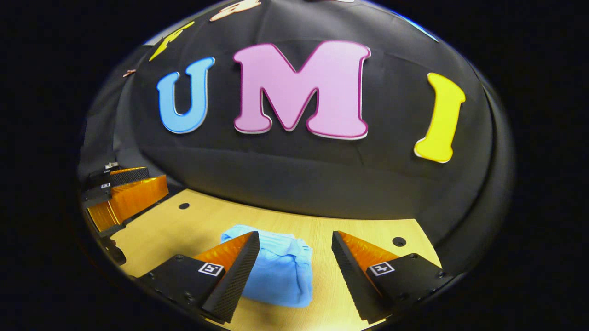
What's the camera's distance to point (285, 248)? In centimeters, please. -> About 34.7cm from the camera.
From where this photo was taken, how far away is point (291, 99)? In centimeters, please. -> Somewhere near 30.0cm.
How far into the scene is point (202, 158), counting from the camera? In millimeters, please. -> Close to 432mm.
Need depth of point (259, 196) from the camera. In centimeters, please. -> It's roughly 48.7cm from the lens.
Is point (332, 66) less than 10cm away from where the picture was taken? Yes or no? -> no
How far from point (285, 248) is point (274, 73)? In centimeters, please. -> Best guess: 50.6cm.
